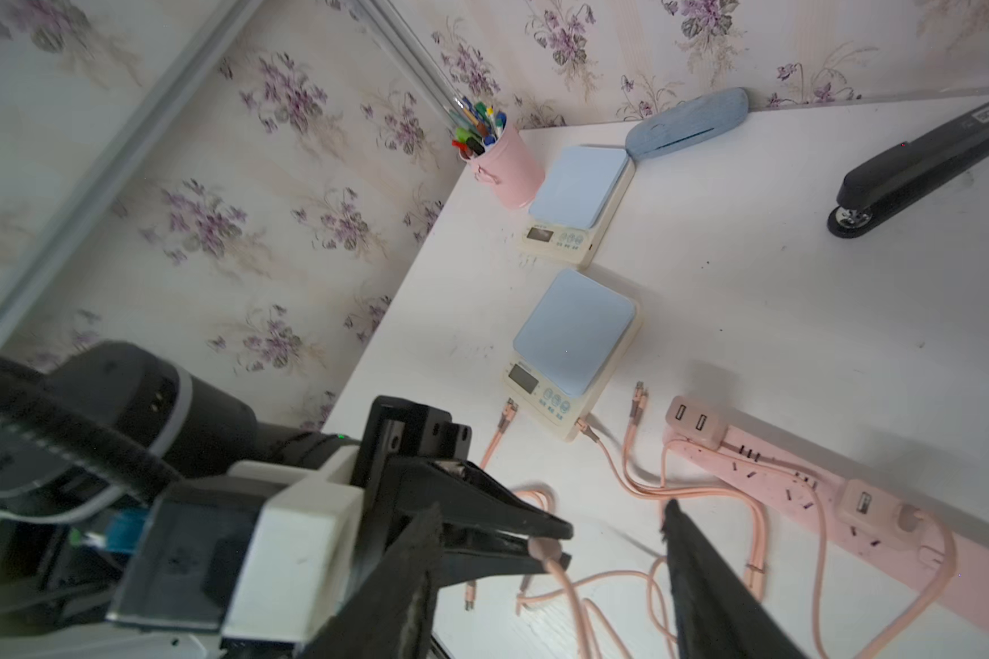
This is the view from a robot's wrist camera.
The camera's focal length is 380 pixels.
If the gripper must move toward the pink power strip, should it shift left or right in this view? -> right
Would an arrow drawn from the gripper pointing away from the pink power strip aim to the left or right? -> left
